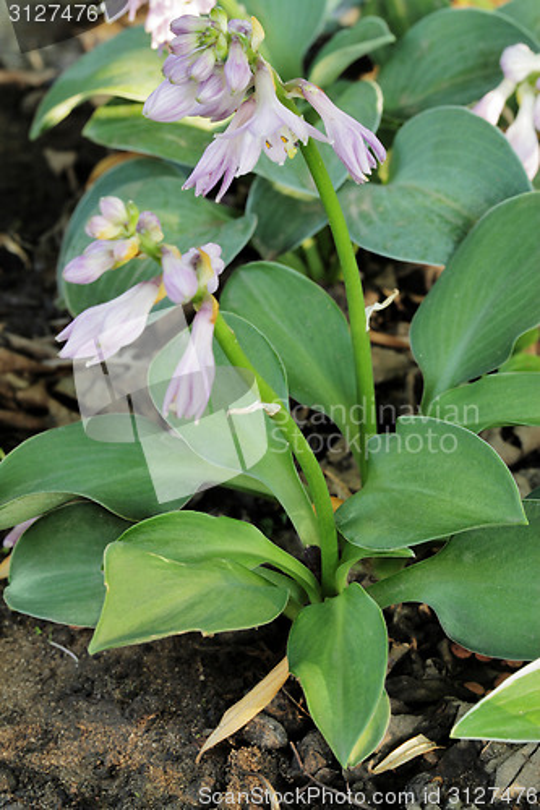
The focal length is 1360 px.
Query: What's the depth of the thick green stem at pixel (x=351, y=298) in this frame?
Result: 20.7 inches
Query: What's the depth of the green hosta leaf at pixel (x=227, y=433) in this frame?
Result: 21.0 inches
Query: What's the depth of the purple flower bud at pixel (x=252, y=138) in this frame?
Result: 18.0 inches
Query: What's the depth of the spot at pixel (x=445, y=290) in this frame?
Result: 23.1 inches
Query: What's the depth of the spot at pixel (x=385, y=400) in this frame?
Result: 25.9 inches
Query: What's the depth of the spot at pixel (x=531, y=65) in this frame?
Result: 24.6 inches
